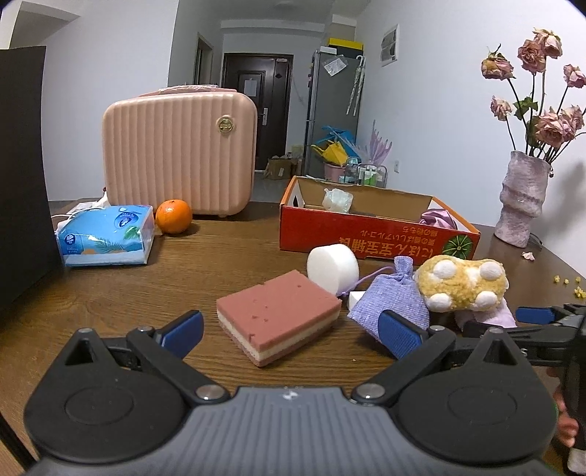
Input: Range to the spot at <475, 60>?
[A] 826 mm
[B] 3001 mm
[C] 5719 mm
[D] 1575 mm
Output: A
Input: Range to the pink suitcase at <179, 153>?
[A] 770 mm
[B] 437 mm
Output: B
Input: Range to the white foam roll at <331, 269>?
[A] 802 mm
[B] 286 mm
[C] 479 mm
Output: B
